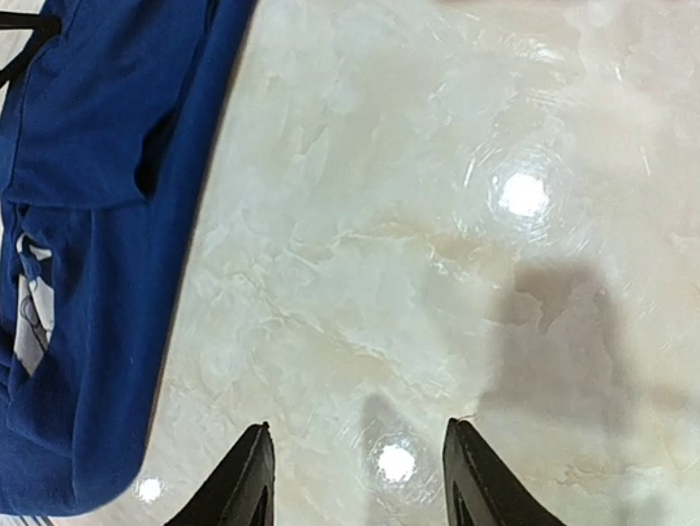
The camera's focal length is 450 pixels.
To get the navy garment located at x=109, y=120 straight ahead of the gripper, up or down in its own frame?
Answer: Up.
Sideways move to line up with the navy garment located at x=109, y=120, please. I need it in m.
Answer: Left by 0.133 m.
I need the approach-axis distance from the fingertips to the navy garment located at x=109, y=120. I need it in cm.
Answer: 15.3 cm.
